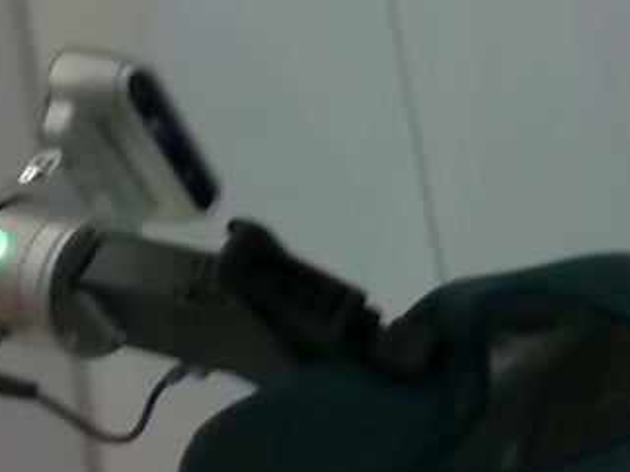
**Where along the depth axis is the point at (445, 254), counting from the camera (m)? No need to be exact.**
0.70m

**In terms of depth, which comes first from the camera: the point at (155, 39) or the point at (496, 227)?**
the point at (496, 227)

**What's the range from the camera to the point at (4, 233) (m)? No need to be exact.**
0.43m

**Identify whichever of the point at (562, 217) and the point at (309, 133) lies farther from the camera.**
the point at (309, 133)

**camera to the point at (355, 38) distance pls
Give it in m. No need to be exact.**
0.76m

**How far are the point at (445, 254) and the point at (562, 217) from each other (m)? No need to be exact.**
0.11m

